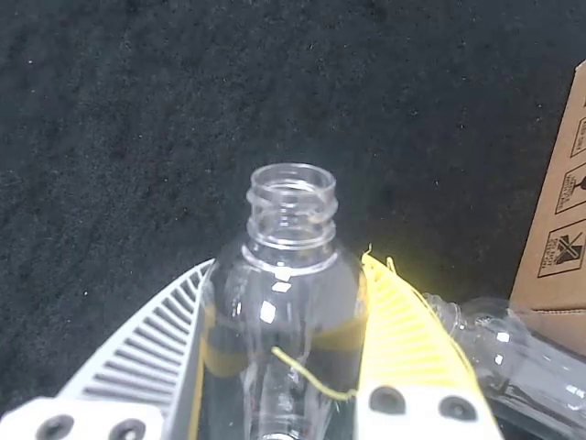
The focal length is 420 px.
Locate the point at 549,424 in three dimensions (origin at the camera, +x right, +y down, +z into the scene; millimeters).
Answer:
(96, 76, 149)

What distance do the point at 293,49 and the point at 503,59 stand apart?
11.8 centimetres

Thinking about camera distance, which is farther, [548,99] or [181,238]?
[548,99]

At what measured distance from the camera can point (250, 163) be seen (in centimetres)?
19.4

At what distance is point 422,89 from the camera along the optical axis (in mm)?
219

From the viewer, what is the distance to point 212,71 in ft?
0.68

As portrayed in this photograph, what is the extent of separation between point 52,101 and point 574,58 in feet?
0.92

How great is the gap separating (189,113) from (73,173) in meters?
0.06

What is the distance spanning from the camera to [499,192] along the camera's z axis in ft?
0.67

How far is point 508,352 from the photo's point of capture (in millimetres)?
158

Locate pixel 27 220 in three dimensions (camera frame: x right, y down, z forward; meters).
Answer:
(-0.106, 0.002, 0.174)

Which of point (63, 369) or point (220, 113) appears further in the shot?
point (220, 113)

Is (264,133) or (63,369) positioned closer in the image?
(63,369)

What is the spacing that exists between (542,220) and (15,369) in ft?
0.75

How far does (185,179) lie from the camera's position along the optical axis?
0.615 feet

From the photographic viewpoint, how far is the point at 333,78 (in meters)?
0.22

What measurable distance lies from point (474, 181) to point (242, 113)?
118 mm

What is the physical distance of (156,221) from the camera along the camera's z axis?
18.0 centimetres

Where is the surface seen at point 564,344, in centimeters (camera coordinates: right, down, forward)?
(10.3, 4.7, 15.2)

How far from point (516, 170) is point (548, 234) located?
4.3 cm

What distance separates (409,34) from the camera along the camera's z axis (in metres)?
0.23
